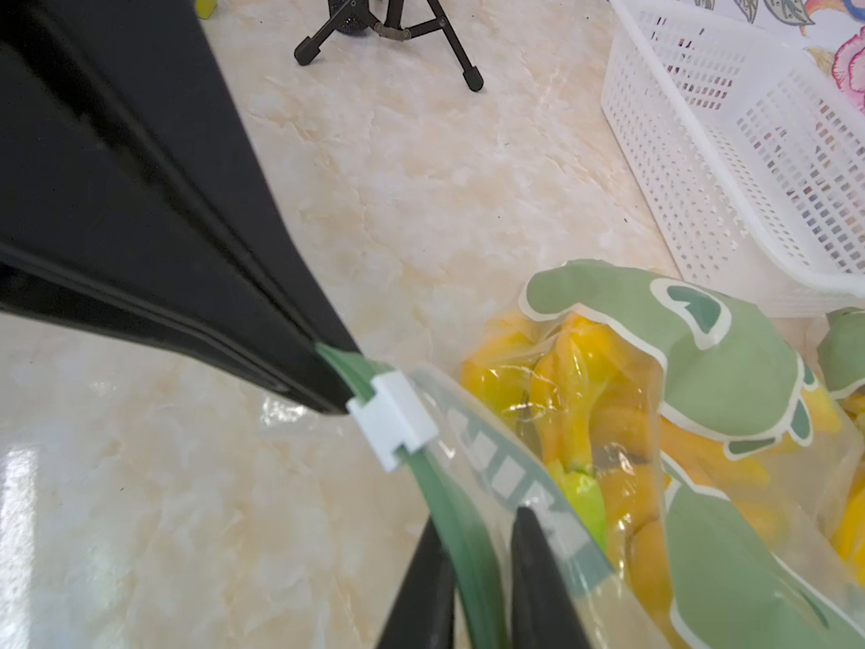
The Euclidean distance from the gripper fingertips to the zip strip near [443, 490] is 2.1cm.
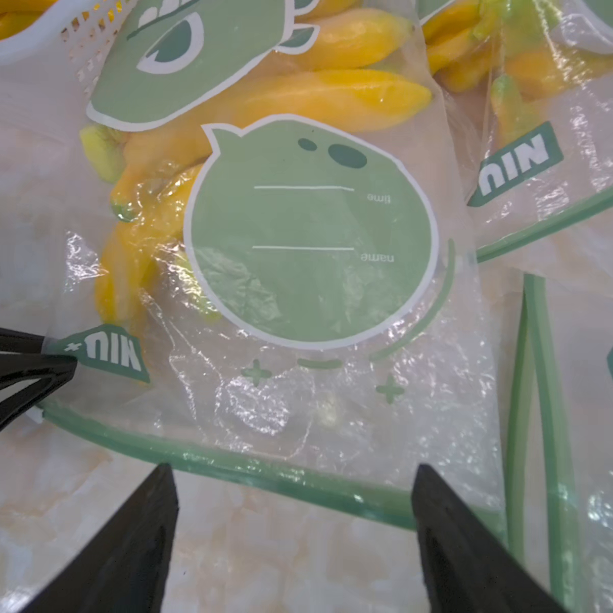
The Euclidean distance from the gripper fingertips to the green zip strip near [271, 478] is 11.2cm.
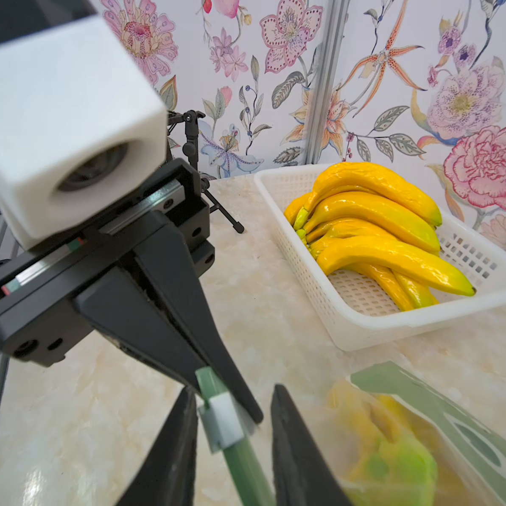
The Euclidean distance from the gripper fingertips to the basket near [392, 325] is 23.6cm.
